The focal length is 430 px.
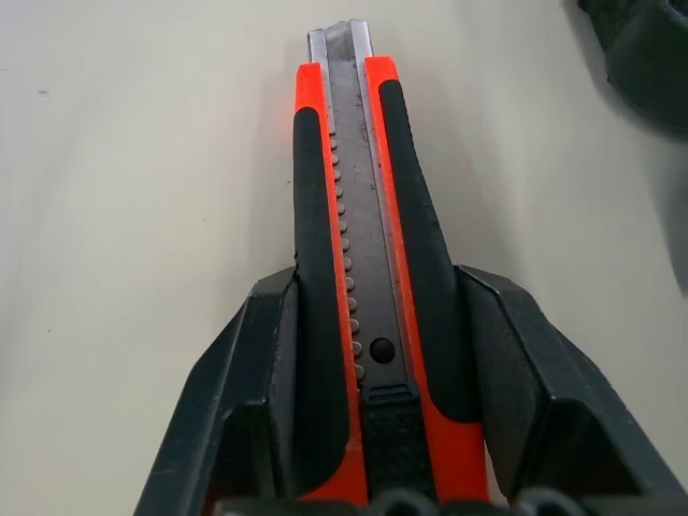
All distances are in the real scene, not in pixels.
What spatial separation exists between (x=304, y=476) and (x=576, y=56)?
0.467 ft

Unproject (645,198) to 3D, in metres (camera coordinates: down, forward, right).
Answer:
(-0.016, 0.110, 0.079)

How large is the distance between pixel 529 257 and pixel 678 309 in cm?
3.6

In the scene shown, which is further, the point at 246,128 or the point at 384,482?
the point at 246,128

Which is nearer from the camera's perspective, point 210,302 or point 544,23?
point 210,302

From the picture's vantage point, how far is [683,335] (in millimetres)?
94

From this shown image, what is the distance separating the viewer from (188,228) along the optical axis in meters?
0.107

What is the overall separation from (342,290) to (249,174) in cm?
4.4

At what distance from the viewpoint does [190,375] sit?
0.214 feet

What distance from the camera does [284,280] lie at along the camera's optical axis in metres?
0.085

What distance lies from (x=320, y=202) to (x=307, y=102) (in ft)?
0.109

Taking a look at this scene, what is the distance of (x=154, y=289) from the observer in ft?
0.338

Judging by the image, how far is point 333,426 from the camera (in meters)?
0.075

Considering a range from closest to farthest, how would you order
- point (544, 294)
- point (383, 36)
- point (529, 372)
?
point (529, 372), point (544, 294), point (383, 36)

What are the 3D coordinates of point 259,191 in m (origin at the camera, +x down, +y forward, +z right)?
(-0.017, 0.108, -0.021)

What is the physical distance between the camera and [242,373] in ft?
0.203

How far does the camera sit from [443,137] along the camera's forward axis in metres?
0.112

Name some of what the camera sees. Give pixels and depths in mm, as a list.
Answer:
- utility knife (359, 247): 95 mm
